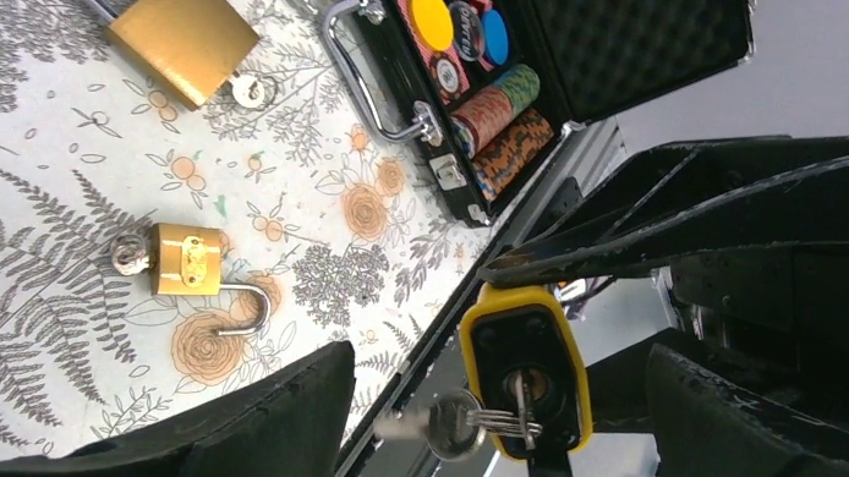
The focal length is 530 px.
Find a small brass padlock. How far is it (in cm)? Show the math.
Position in the image: (181, 259)
Edges: (181, 295), (219, 234)
Apparent size = √((219 − 181)² + (295 − 234)²) = 72 px
Actual size ≈ 3.8 cm
Depth = focal length × actual size / apparent size = 530 × 3.8 / 72 = 28.0 cm
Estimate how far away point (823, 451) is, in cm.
7.3
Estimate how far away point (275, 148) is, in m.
0.33
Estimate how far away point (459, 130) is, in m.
0.42
